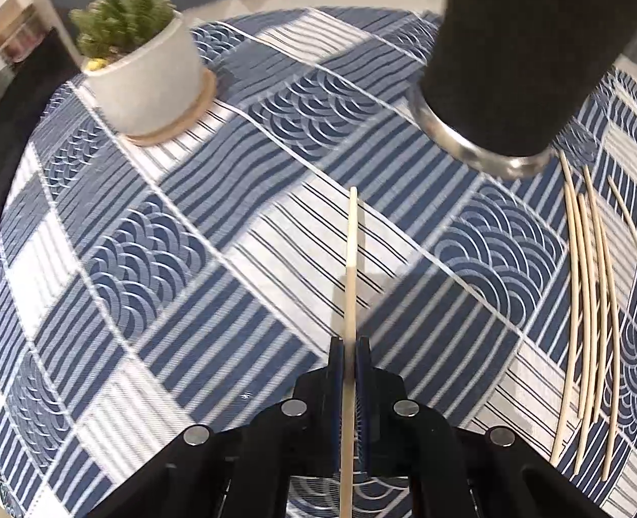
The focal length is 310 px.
Could you work out the distance between the surface at column 443, row 48 and the pale wooden chopstick at column 351, row 265? In inches, please. Answer: 5.4 in.
What depth does the camera see the surface at column 178, row 364 at? In inches, please. Answer: 5.6 in.
Give me the range from the camera to the white pot at column 144, row 67. In inches, please. Answer: 5.3 in.
